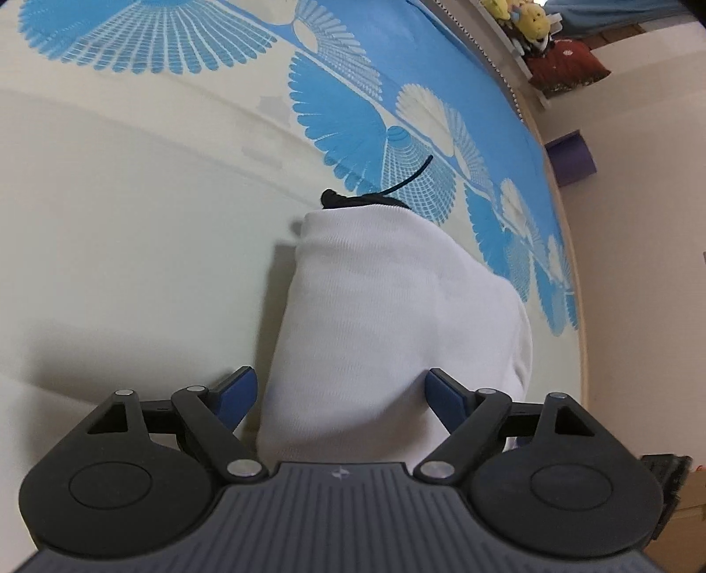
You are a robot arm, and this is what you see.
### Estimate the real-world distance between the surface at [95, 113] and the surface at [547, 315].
Looks like 31 inches.

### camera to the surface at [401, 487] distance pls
It's roughly 2 inches from the lens.

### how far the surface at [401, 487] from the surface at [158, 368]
~5 inches

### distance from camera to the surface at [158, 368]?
I'd say 5 inches.

